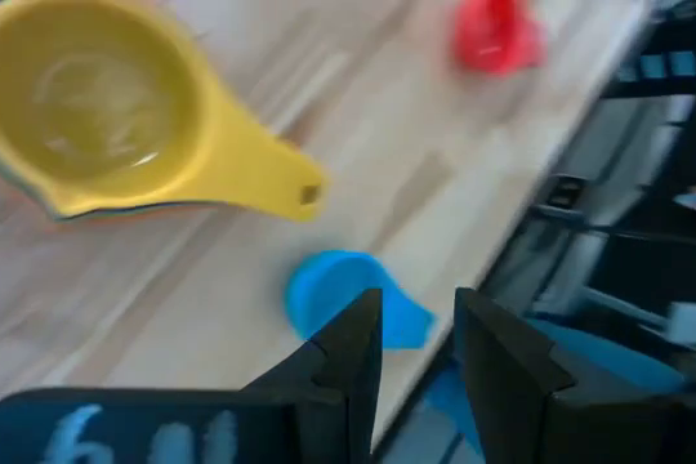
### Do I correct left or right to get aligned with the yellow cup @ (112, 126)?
left

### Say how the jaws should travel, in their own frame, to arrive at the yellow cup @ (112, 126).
Left by 11.6 cm, then up by 4.0 cm, then forward by 6.8 cm

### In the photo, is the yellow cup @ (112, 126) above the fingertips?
Yes

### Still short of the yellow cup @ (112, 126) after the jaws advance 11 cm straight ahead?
No

